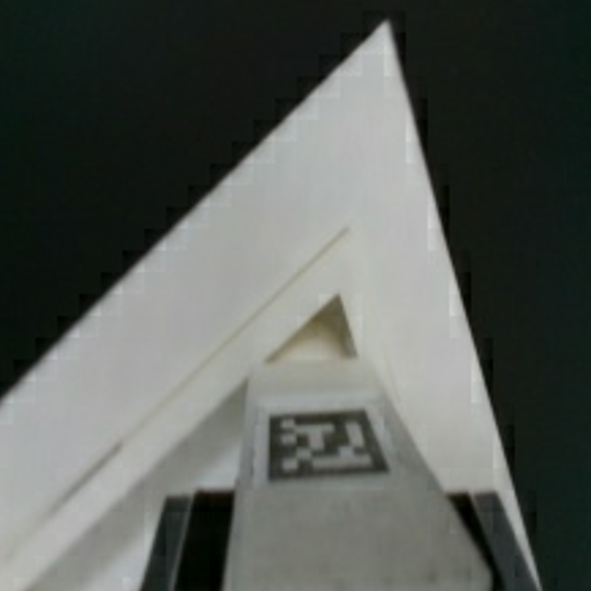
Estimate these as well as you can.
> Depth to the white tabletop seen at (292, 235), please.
Estimated at 4.1 in.
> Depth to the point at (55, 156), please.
Estimated at 5.2 in.
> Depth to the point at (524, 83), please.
Estimated at 5.0 in.
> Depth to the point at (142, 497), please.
Estimated at 4.7 in.
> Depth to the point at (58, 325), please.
Estimated at 5.4 in.
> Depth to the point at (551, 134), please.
Estimated at 5.1 in.
